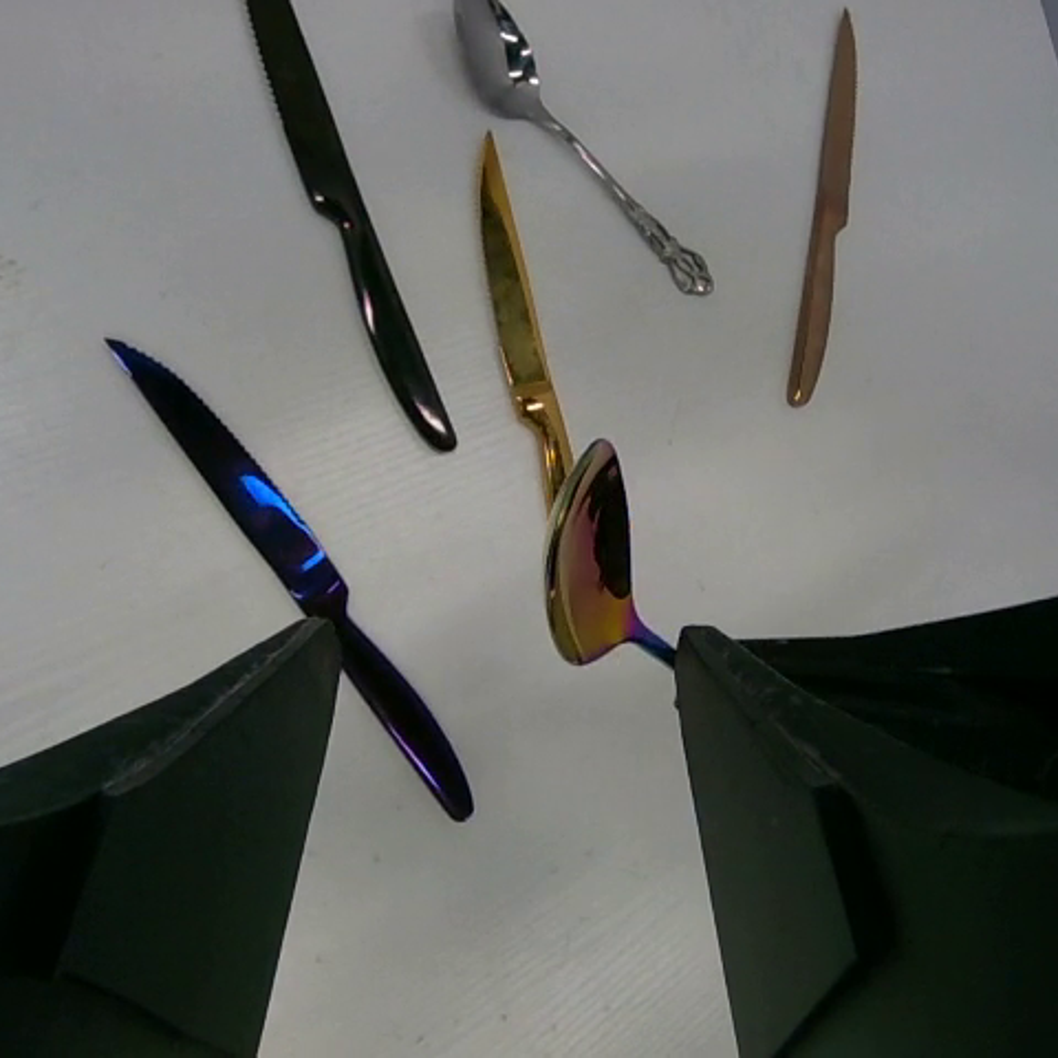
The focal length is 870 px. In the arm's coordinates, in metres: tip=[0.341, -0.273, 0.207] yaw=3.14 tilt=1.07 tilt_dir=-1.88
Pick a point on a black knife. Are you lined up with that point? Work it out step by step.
Black knife: at (351, 219)
Spot straight below the gripper: (275, 636)
Error right in the image ≈ 0.018 m
Error up in the image ≈ 0.153 m
Image right, in the arm's axes = (cos(yaw), sin(yaw)) = (cos(3.14), sin(3.14)) = (-1.000, 0.002)
Image up, in the arm's axes = (-sin(yaw), cos(yaw)) = (-0.002, -1.000)
Move = error right × image right + error up × image up = 0.018 × (-1.000, 0.002) + 0.153 × (-0.002, -1.000) = (-0.018, -0.153) m
New position = tip + move = (0.341, -0.273) + (-0.018, -0.153) = (0.323, -0.426) m
Distance to move = √((-0.018)² + (-0.153)²) = 0.154 m
Lined up (within 0.02 m)? 0.154 ≥ 0.02, so no
